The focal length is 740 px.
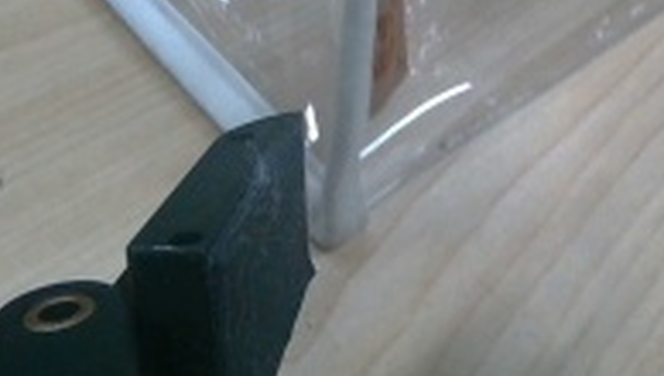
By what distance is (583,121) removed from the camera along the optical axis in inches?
6.41

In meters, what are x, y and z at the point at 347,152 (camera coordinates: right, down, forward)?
(0.003, -0.007, 0.136)

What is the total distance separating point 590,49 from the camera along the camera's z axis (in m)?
0.173

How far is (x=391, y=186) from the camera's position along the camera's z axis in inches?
6.19

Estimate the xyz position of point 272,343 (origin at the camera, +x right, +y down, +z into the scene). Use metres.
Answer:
(-0.007, 0.018, 0.088)

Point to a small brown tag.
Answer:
[391, 18]

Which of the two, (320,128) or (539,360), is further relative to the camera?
(320,128)

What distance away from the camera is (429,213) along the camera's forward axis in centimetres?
15.3

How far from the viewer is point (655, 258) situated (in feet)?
0.474

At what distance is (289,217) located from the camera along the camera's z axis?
95mm

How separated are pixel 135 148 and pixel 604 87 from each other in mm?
107

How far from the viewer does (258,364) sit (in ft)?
0.277

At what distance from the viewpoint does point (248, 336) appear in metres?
0.081

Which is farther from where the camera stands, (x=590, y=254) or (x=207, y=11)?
(x=207, y=11)

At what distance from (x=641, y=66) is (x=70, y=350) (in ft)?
0.482

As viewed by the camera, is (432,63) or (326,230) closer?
(326,230)

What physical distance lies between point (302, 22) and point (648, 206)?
0.092 meters

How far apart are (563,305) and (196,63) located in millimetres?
96
